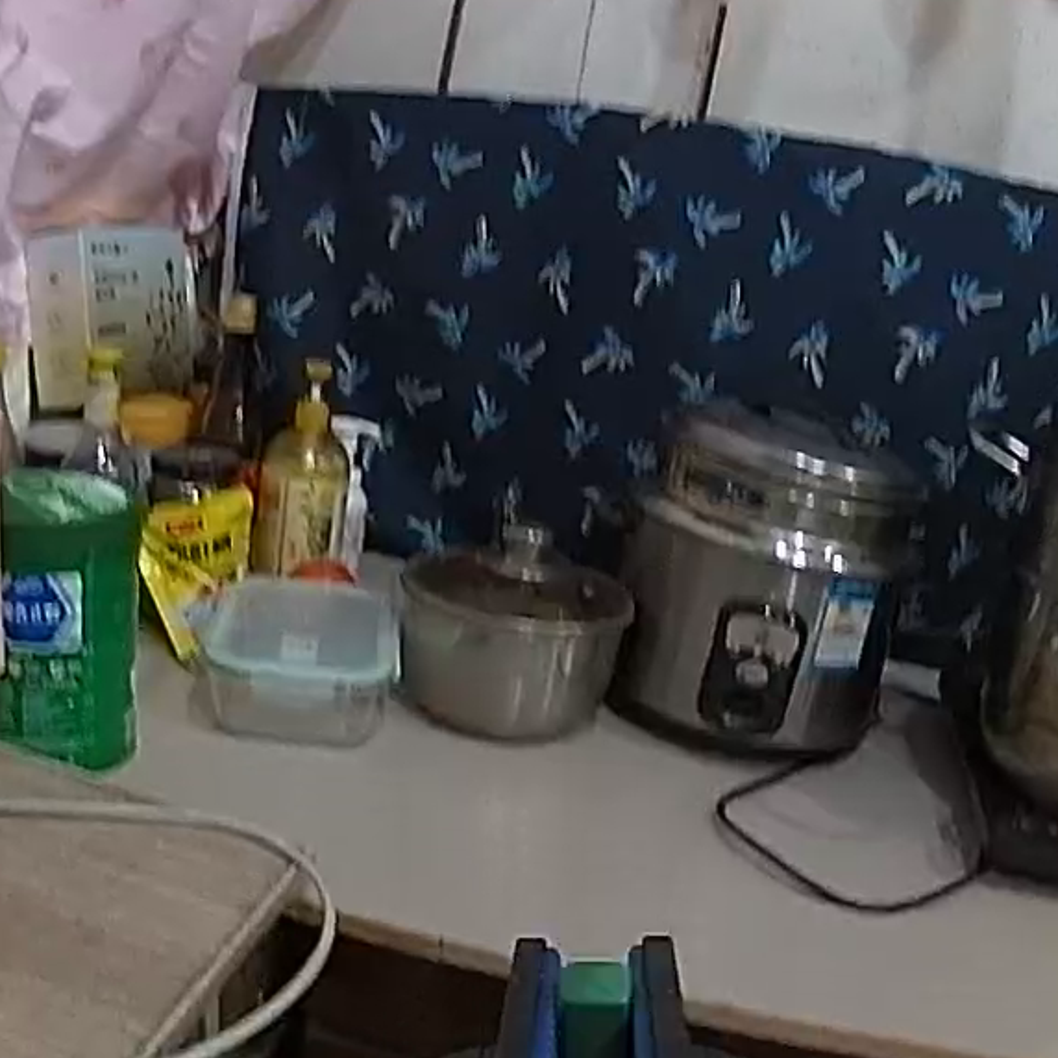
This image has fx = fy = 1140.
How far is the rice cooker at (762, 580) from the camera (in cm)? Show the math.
Physical size ≈ 22.6 cm
Edges: (629, 542), (896, 619)
Apparent size = √((896 − 629)² + (619 − 542)²) = 278 px
Distance from the camera = focal length × physical size / apparent size = 1140 × 22.6 / 278 = 92.7 cm
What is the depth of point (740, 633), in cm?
87.7
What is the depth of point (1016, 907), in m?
0.784
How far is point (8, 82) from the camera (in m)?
0.728
